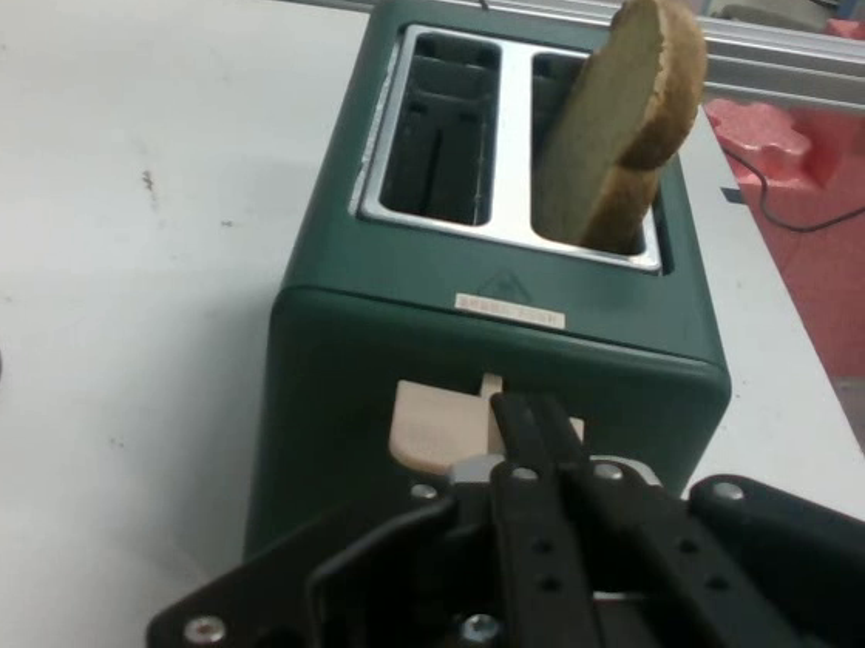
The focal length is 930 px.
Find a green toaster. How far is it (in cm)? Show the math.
Position in the image: (424, 278)
Edge pixels: (285, 271), (714, 316)
Size in pixels = √((714 - 285)² + (316 - 271)²) = 431 px
True size ≈ 12.3 cm
Distance from the camera = focal length × true size / size in pixels = 930 × 12.3 / 431 = 26.5 cm
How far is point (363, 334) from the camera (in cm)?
25.2
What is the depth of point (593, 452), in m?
0.267
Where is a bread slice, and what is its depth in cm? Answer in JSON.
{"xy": [629, 111], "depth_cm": 29.5}
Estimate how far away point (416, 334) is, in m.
0.250
